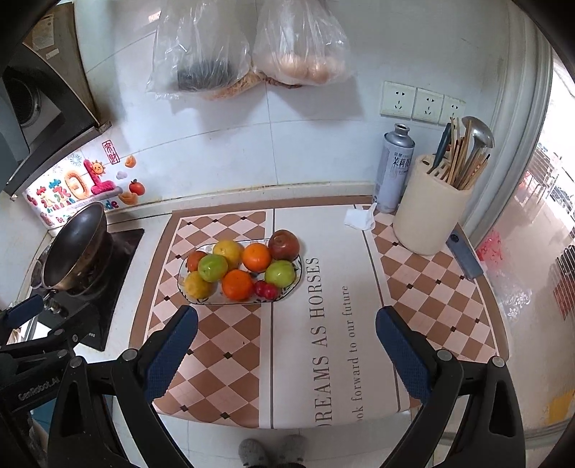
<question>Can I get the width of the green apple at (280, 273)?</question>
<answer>approximately 56 millimetres</answer>
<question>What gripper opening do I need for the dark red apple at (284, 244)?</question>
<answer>approximately 64 millimetres</answer>
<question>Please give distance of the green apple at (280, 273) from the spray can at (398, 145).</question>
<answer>approximately 394 millimetres</answer>
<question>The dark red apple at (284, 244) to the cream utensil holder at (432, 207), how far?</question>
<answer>approximately 323 millimetres</answer>
